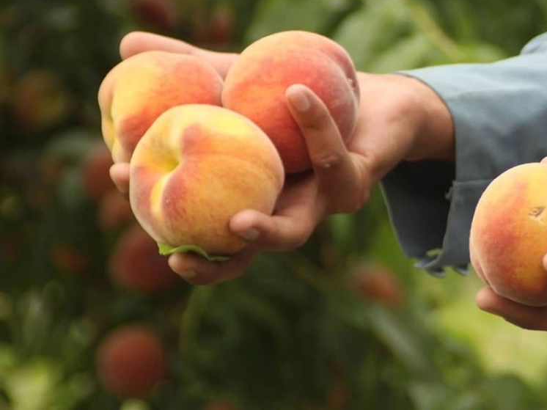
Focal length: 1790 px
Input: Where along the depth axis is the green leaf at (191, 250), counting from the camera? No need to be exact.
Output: 0.85 meters.
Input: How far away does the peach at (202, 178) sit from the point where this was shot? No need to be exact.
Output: 0.85 meters.
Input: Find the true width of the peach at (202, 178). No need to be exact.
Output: 0.07 meters.
